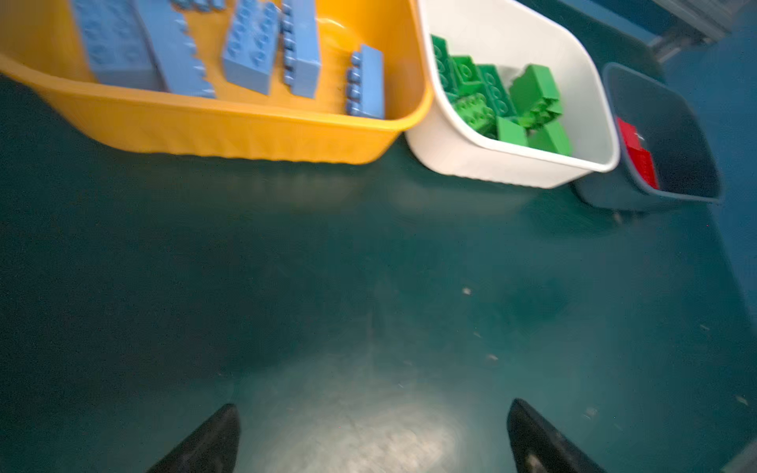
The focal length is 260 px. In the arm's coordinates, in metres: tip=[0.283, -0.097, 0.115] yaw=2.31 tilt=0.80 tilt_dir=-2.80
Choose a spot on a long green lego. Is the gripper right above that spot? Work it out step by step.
Long green lego: at (471, 109)
Where the gripper would land: (314, 373)
Offset right in the image ≈ 0.135 m
Offset up in the image ≈ 0.222 m
Image right, in the arm's axes = (cos(yaw), sin(yaw)) = (cos(2.31), sin(2.31)) = (-0.674, 0.739)
Image up, in the arm's axes = (-sin(yaw), cos(yaw)) = (-0.739, -0.674)
Move = offset right × image right + offset up × image up = 0.135 × (-0.674, 0.739) + 0.222 × (-0.739, -0.674) = (-0.255, -0.050) m
New position = tip + move = (0.283, -0.097) + (-0.255, -0.050) = (0.028, -0.147) m
Distance to move = √((-0.255)² + (-0.050)²) = 0.260 m
Lined up (within 0.02 m)? 0.260 ≥ 0.02, so no
